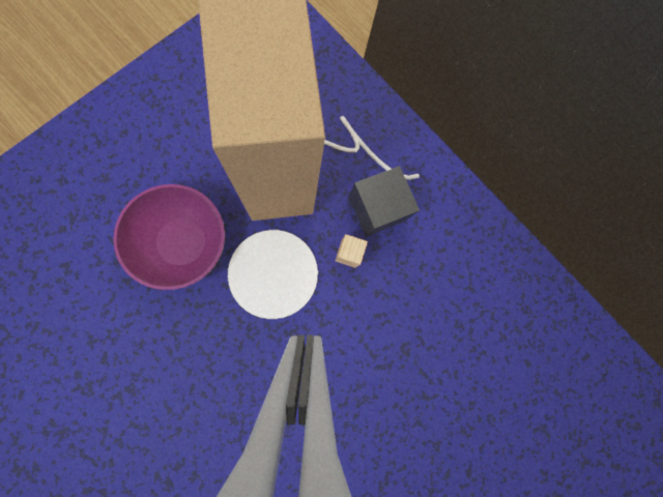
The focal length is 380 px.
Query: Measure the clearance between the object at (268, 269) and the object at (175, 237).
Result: 1.8 cm
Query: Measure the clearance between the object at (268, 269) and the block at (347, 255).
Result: 2.1 cm
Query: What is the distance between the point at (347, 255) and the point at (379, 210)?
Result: 5.3 cm
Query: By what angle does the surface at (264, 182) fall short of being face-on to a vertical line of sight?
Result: 90°
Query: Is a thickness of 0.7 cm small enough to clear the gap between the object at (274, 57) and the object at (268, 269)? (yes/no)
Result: yes
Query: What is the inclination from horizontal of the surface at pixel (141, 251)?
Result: 44°
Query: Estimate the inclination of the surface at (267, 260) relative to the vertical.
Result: 90°
